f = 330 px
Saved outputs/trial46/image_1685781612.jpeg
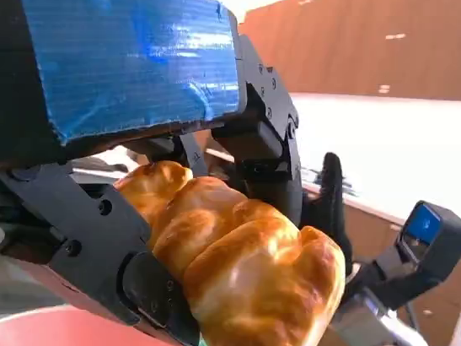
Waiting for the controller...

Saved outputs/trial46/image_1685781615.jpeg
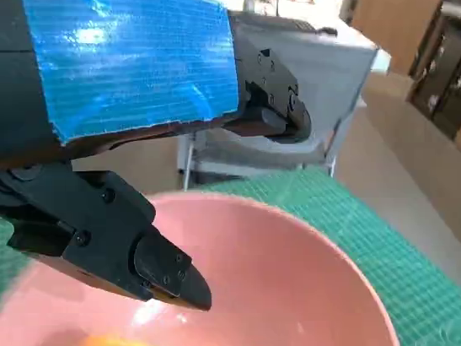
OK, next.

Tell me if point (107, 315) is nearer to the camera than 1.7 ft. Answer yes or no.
yes
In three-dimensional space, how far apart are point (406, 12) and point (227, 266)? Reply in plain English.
The estimated distance from point (227, 266) to point (406, 12) is 12.4 ft.
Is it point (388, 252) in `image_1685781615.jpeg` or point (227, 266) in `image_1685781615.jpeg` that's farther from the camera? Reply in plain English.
Of point (388, 252) in `image_1685781615.jpeg` and point (227, 266) in `image_1685781615.jpeg`, the one sitting further away is point (388, 252) in `image_1685781615.jpeg`.
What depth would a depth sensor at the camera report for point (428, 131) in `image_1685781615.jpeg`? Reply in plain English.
The distance between the lens and point (428, 131) in `image_1685781615.jpeg` is 8.9 ft.
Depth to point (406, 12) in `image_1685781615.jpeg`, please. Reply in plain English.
Point (406, 12) in `image_1685781615.jpeg` lies at roughly 10.4 ft from the camera.
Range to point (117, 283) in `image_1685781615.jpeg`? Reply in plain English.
From where the picture was taken, point (117, 283) in `image_1685781615.jpeg` is about 0.3 ft away.
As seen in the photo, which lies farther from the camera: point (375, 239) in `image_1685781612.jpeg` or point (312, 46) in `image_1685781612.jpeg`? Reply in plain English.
Measured from the camera, the farther of point (375, 239) in `image_1685781612.jpeg` and point (312, 46) in `image_1685781612.jpeg` is point (312, 46) in `image_1685781612.jpeg`.
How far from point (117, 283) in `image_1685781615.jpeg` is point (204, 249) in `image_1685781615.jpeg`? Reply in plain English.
The distance of point (204, 249) in `image_1685781615.jpeg` from point (117, 283) in `image_1685781615.jpeg` is about 0.6 ft.
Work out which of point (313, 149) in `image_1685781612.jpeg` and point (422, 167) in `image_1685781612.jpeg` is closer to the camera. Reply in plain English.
Of point (422, 167) in `image_1685781612.jpeg` and point (313, 149) in `image_1685781612.jpeg`, the one nearer the lens is point (422, 167) in `image_1685781612.jpeg`.
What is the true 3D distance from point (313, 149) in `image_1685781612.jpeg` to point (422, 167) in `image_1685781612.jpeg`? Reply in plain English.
The straight-line distance between point (313, 149) in `image_1685781612.jpeg` and point (422, 167) in `image_1685781612.jpeg` is 2.7 ft.
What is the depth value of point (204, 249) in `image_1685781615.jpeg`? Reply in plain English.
Judging by eye, point (204, 249) in `image_1685781615.jpeg` is 0.9 ft from the camera.
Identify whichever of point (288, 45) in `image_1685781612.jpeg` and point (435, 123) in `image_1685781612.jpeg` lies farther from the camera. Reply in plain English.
Looking at point (288, 45) in `image_1685781612.jpeg` and point (435, 123) in `image_1685781612.jpeg`, the one further back is point (288, 45) in `image_1685781612.jpeg`.
